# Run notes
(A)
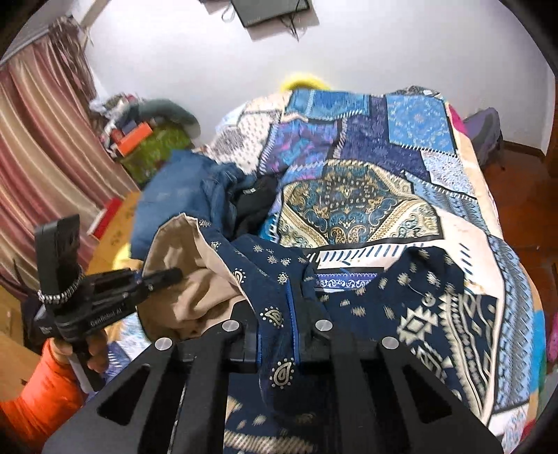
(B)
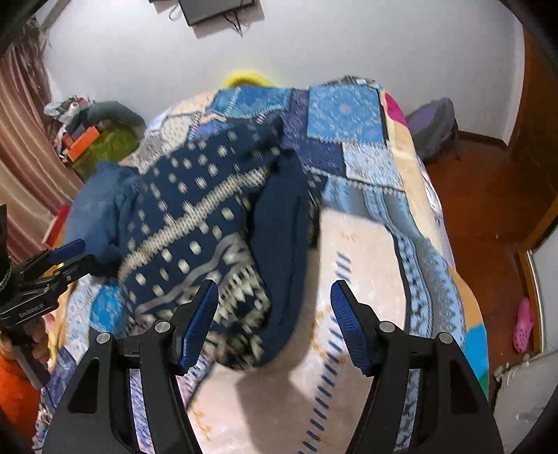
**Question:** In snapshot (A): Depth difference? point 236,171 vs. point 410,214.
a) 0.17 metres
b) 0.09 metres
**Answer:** a)

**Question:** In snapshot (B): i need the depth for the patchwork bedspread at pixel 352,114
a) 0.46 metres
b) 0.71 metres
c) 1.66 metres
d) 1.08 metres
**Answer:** a)

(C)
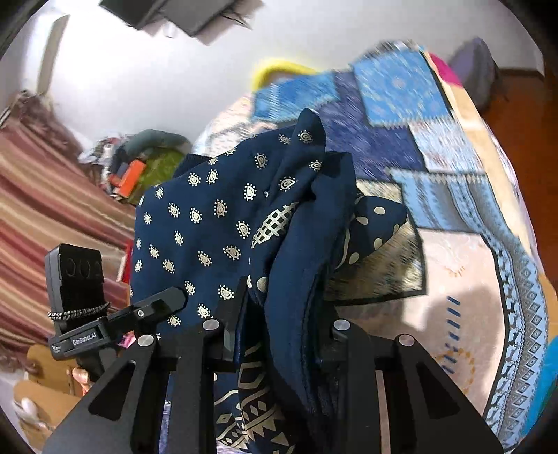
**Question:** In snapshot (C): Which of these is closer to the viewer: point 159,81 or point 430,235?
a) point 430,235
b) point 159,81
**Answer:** a)

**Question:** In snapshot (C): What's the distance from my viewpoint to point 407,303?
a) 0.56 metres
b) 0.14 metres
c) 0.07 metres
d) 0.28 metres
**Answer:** b)

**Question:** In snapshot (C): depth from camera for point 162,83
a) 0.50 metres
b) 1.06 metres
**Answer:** b)

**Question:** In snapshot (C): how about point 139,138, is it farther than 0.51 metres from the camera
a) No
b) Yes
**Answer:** b)

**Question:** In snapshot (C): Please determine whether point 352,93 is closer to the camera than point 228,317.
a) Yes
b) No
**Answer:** b)

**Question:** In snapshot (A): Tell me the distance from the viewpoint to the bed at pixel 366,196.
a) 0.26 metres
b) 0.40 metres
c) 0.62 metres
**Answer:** a)

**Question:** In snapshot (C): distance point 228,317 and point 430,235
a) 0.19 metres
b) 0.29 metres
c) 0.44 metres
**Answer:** a)

